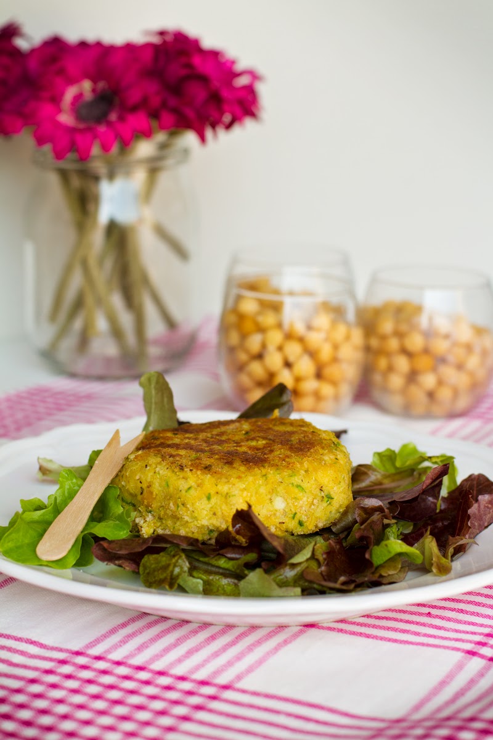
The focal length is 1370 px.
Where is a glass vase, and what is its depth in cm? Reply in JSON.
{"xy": [112, 260], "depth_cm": 89.9}
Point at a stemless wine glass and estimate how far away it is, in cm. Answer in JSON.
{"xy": [291, 332], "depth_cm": 81.3}
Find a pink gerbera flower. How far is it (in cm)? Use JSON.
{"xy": [86, 96], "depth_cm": 85.7}
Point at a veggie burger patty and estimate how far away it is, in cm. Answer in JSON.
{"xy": [236, 477], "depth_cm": 59.9}
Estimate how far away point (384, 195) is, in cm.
104.2
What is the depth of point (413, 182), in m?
1.034
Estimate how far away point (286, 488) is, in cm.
60.1
